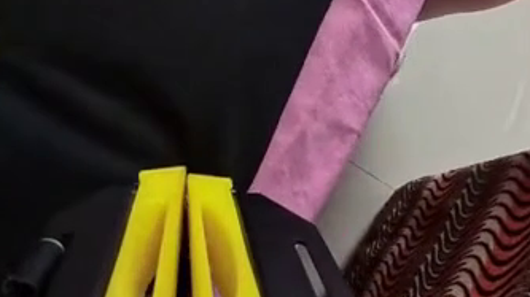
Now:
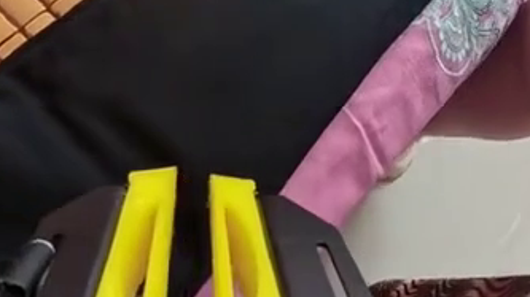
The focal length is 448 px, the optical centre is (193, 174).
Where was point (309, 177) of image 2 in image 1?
[318, 73]
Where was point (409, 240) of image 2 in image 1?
[424, 135]
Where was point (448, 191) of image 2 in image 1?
[450, 76]
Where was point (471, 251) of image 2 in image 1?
[489, 133]
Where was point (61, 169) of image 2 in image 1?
[8, 136]
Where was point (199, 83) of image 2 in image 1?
out of view
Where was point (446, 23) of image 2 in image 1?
out of view
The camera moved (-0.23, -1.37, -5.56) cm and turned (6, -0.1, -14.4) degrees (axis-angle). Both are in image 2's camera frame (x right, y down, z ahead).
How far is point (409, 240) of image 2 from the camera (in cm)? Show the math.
In image 1: (424, 135)
Lens distortion: too large to triangulate
Depth ≈ 83.2 cm
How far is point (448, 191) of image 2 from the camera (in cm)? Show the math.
In image 1: (450, 76)
Lens distortion: too large to triangulate
Depth ≈ 86.1 cm
